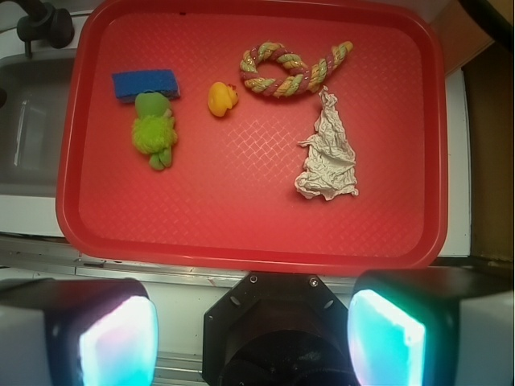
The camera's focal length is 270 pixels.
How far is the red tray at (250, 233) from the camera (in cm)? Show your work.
Real size ≈ 42.0 cm
Edge pixels: (63, 137), (446, 137)
Size in the image = 446 − 63 = 383 px
Distance from the camera = focal length × real size ÷ size in the image = 270 × 42.0 ÷ 383 = 29.6 cm
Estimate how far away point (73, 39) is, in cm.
30.3
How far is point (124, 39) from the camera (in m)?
0.303
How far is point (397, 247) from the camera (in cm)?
28.0
